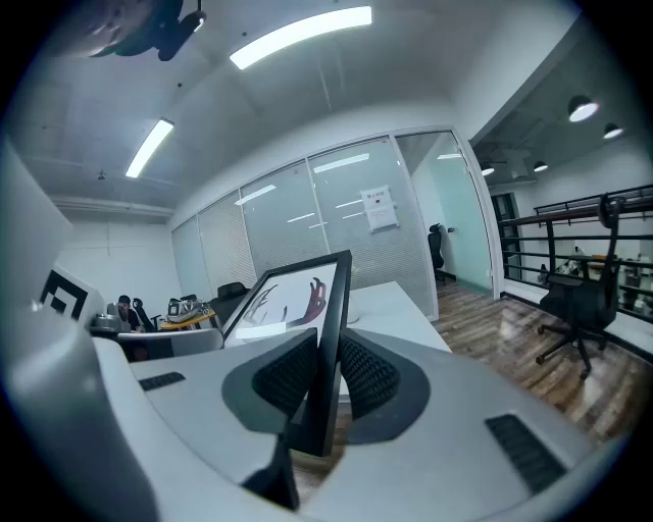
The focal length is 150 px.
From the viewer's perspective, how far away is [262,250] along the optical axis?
2028 millimetres

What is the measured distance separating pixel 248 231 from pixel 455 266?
3.614 meters

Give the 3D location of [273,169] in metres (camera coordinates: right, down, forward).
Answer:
(-0.757, -1.199, 1.887)

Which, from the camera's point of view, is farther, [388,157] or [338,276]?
[388,157]

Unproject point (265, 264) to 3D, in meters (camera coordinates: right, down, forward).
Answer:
(-0.872, 0.107, 2.031)

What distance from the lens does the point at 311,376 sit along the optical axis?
0.311ft

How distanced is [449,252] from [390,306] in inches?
106.57

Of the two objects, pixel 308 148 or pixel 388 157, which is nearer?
pixel 388 157

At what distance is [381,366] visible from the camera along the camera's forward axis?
2.59 inches

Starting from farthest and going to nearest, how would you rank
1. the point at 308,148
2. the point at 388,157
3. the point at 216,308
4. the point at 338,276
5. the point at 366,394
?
the point at 308,148 → the point at 388,157 → the point at 216,308 → the point at 338,276 → the point at 366,394

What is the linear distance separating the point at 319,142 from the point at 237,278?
7.600 ft

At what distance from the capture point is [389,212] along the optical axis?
1680 mm

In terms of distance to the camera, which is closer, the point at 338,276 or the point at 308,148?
the point at 338,276

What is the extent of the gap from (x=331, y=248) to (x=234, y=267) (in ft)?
5.102

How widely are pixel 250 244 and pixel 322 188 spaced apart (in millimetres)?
1273

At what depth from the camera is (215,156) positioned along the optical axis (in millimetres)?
2084

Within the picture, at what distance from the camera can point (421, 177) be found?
2.576 meters

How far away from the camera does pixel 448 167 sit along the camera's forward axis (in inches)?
69.70

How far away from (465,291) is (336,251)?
231.8cm

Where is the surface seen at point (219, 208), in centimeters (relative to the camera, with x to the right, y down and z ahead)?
(-178.4, -79.2, 215.1)

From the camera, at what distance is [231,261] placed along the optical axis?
217.0 cm

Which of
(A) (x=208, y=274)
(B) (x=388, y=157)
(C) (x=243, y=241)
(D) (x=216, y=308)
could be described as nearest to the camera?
(D) (x=216, y=308)

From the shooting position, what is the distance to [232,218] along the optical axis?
2.112 meters
